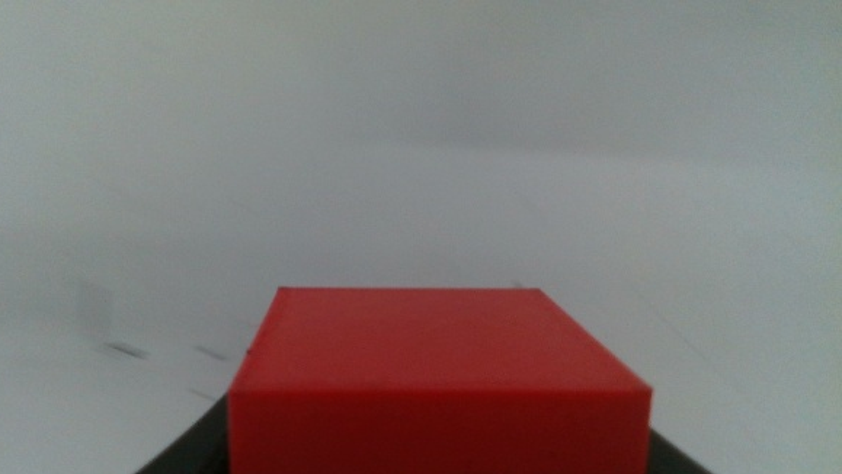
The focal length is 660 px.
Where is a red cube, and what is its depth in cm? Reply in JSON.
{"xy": [438, 407], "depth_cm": 9.3}
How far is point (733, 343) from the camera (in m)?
0.25
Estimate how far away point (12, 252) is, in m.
0.23
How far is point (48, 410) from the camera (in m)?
0.23
